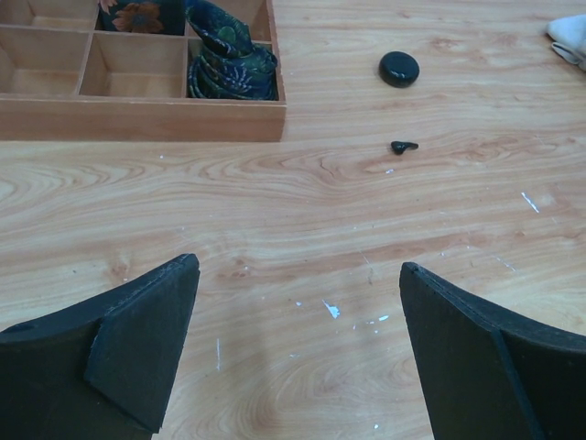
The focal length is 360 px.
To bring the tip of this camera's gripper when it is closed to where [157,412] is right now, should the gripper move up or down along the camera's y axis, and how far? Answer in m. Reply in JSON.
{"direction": "down", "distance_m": 0.041}

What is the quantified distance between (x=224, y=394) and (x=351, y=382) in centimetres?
9.1

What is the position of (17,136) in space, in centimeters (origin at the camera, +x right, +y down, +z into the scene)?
(-24.7, -7.7, 31.1)

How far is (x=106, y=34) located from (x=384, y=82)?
0.986ft

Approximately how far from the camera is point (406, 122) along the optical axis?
1.325 ft

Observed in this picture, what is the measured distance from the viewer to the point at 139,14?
1.053 ft

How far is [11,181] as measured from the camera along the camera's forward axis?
29.6 cm

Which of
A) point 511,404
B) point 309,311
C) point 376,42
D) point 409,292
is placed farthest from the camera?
point 376,42

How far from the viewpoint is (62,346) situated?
0.220 feet

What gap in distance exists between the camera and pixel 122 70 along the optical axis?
36.2cm

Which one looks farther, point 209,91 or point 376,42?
point 376,42

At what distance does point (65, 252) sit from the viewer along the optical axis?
10.83 inches

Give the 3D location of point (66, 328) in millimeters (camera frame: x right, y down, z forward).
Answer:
(-49, 22, 74)

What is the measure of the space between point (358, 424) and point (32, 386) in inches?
9.37

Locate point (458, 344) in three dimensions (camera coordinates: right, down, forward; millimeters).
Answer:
(42, 32, 93)

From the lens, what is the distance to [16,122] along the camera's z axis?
0.298m

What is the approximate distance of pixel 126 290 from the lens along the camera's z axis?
0.104 m

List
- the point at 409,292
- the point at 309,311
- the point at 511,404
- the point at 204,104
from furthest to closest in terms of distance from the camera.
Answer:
the point at 204,104 → the point at 309,311 → the point at 409,292 → the point at 511,404

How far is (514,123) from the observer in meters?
0.434

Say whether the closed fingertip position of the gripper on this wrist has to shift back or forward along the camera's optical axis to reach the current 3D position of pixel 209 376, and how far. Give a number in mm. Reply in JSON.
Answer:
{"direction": "forward", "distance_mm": 101}

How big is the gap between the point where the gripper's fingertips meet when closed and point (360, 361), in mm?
157

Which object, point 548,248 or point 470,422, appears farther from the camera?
point 548,248

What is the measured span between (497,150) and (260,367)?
0.349 meters

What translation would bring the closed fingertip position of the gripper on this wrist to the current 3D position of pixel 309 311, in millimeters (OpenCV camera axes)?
(10, 51, 134)

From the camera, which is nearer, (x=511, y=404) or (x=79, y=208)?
(x=511, y=404)

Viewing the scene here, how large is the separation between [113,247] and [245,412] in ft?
0.529

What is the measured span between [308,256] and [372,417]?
13.0 cm
